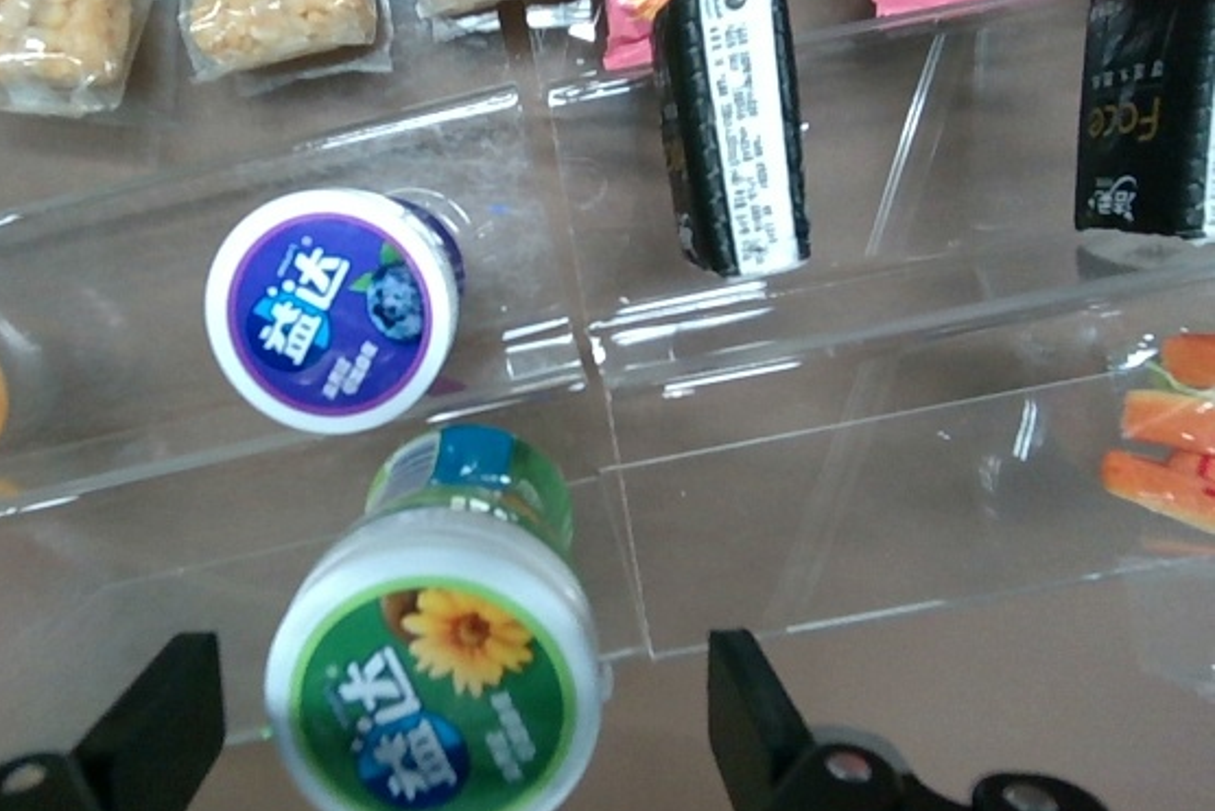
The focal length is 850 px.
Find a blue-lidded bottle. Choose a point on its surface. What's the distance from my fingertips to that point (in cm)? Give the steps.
Where the fingertips would meet: at (472, 640), depth ≈ 15.5 cm
Blue-lidded bottle: at (335, 307), depth ≈ 18.4 cm
Forward = object depth - fingertip depth = 18.4 - 15.5 = 2.9 cm
Right of the fingertips ≈ -3.2 cm
Down from the fingertips ≈ -6.3 cm
Straight-line distance = sqrt(forward^2 + right^2 + down^2) = sqrt(2.9^2 + (-3.2)^2 + (-6.3)^2) = 7.6 cm
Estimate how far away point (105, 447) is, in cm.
34.3
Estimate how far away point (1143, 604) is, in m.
0.212
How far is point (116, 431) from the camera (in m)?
0.362
